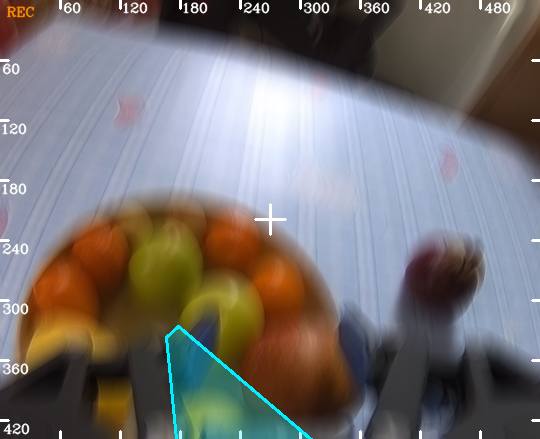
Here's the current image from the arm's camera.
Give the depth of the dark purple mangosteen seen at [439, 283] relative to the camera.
approximately 25.5 centimetres
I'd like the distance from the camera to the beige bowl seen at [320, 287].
approximately 24.1 centimetres
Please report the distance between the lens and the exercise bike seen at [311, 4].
approximately 73.8 centimetres
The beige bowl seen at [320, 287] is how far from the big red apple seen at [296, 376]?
approximately 10.1 centimetres
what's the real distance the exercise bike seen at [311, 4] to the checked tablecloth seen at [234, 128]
approximately 56.0 centimetres
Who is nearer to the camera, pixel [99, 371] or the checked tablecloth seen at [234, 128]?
pixel [99, 371]
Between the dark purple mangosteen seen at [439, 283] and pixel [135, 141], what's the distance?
approximately 26.6 centimetres
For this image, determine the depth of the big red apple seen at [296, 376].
approximately 14.4 centimetres
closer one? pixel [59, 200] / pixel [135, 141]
pixel [59, 200]
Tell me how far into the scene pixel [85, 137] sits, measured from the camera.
approximately 29.4 centimetres
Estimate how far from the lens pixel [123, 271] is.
approximately 21.1 centimetres
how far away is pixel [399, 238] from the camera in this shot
approximately 32.4 centimetres
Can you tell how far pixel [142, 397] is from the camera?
approximately 7.0 centimetres
